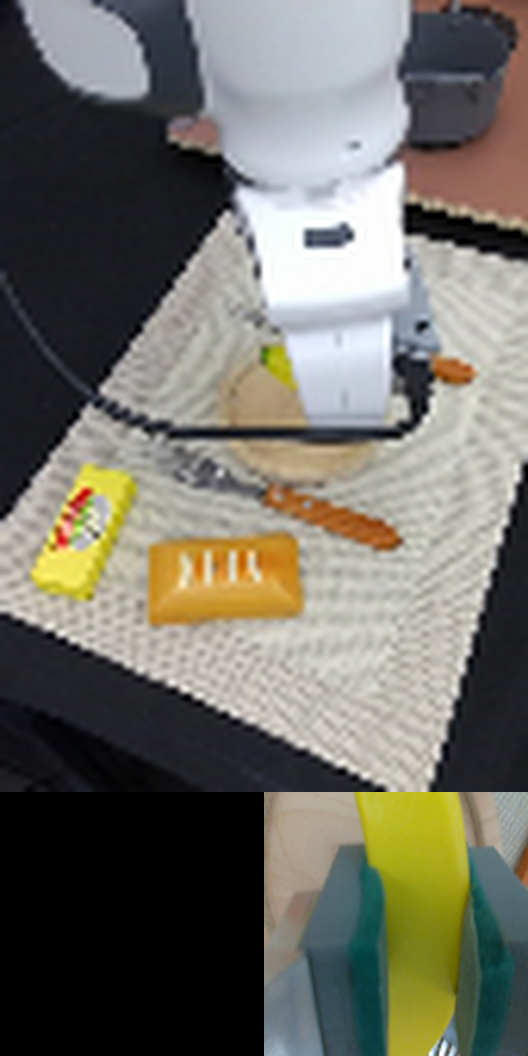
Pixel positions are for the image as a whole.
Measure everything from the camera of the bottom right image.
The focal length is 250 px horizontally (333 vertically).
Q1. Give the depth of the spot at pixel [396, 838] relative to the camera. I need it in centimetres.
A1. It's 6.4 centimetres away.

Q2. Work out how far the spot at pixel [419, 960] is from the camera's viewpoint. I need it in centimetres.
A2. That's 7.3 centimetres.

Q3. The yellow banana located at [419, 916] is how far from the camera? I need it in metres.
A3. Looks like 0.070 metres.

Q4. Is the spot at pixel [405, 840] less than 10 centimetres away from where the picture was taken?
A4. Yes.

